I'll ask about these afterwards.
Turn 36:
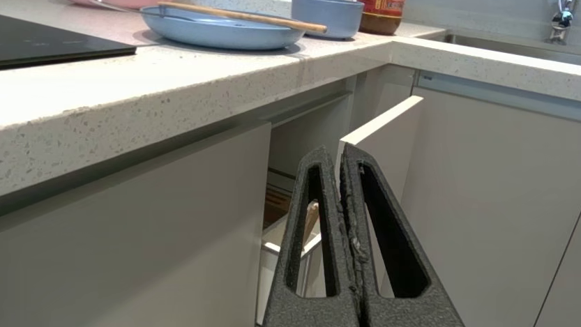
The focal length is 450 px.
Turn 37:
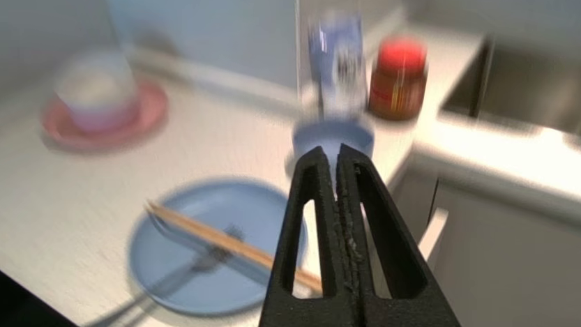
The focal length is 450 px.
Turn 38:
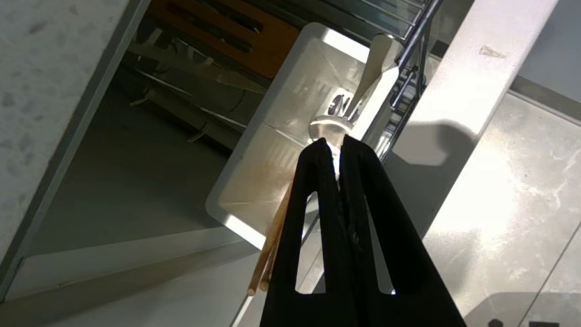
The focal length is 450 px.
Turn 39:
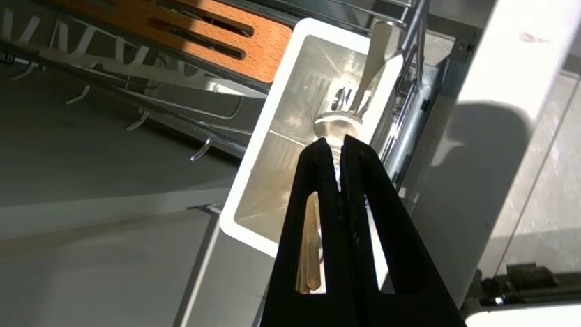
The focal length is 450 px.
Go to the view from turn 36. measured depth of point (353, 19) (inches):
27
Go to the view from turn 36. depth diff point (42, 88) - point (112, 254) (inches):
-2
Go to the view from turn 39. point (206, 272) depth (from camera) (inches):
20
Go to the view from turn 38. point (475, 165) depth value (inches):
32
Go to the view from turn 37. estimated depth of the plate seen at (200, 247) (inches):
21
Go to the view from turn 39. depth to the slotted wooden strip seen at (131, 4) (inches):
16
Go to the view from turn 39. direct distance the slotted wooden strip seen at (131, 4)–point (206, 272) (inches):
12
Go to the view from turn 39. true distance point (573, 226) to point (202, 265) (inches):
25
